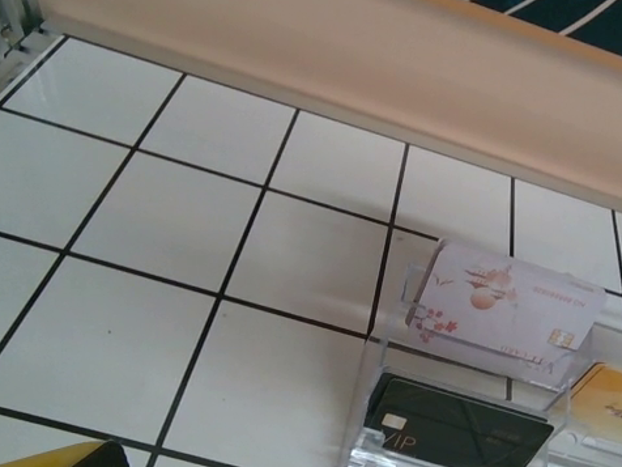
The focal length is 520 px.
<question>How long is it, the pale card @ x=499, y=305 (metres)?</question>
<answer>0.088 m</answer>
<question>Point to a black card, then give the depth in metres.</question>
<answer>x=460, y=433, 0.259 m</answer>
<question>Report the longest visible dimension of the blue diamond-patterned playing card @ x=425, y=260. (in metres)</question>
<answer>The camera can't see the blue diamond-patterned playing card from here.</answer>
